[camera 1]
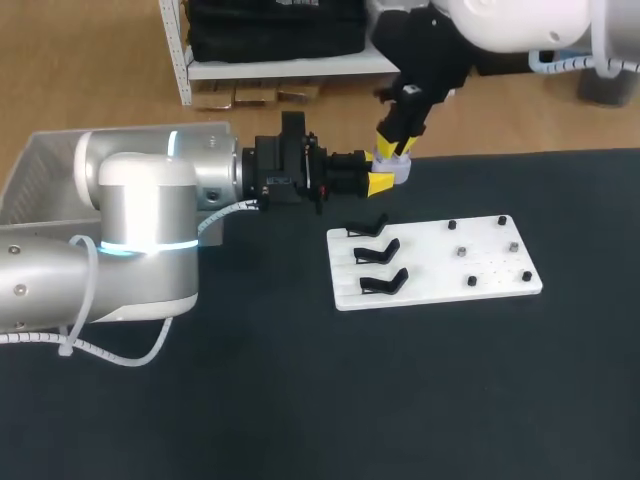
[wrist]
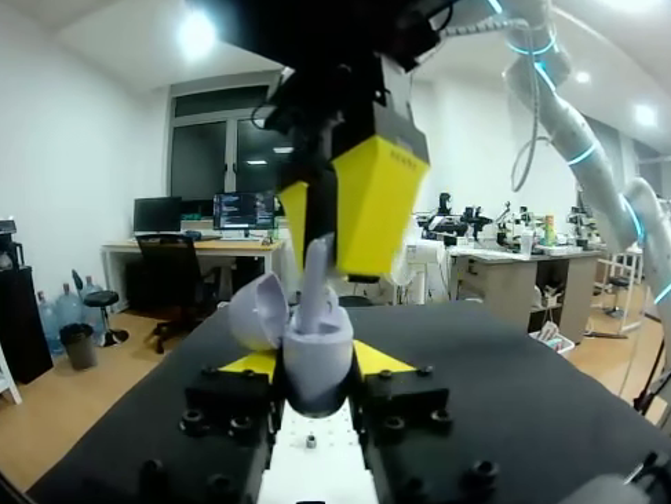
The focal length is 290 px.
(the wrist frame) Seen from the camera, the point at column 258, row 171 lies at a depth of nine feet.
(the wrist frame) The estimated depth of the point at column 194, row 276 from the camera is six feet.
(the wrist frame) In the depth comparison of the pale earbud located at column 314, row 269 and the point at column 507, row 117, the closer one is the pale earbud located at column 314, row 269.
